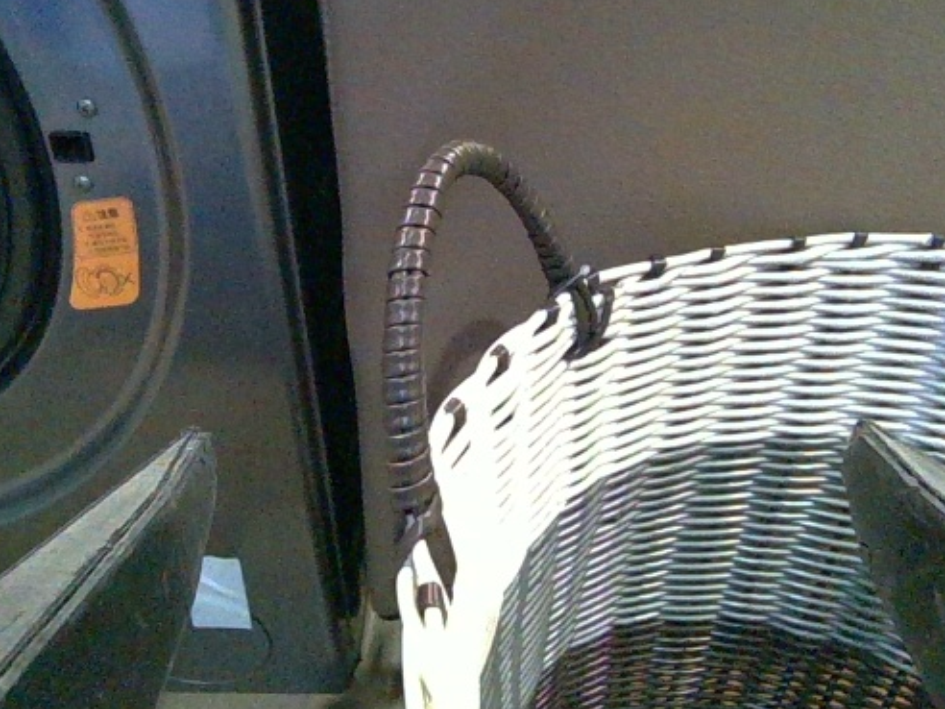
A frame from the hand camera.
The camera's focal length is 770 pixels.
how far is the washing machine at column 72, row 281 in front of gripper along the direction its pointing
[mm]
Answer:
About 269 millimetres.
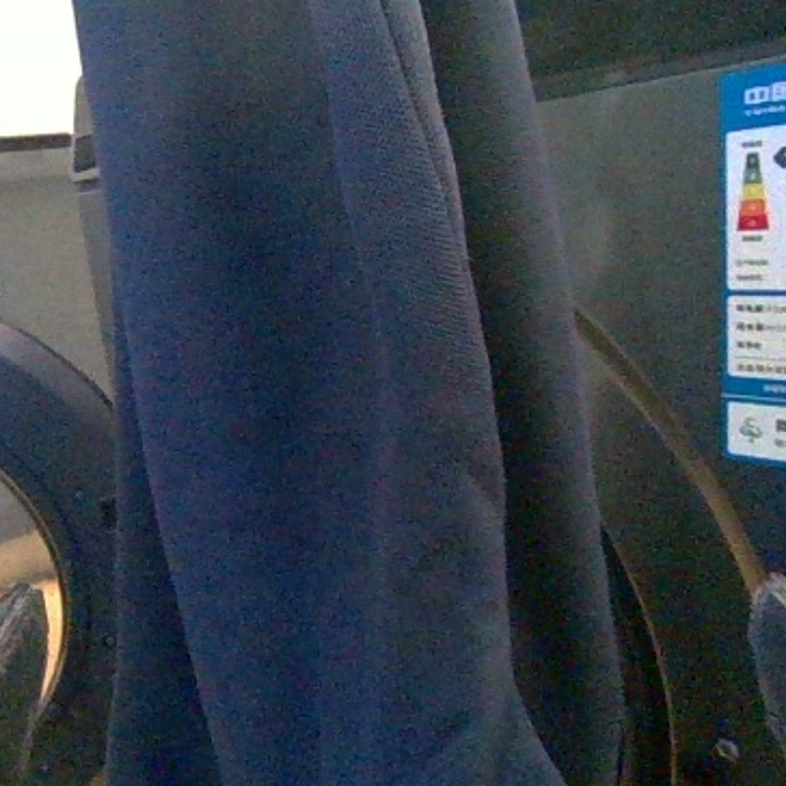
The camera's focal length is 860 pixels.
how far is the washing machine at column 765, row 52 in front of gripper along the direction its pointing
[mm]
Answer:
About 214 millimetres.
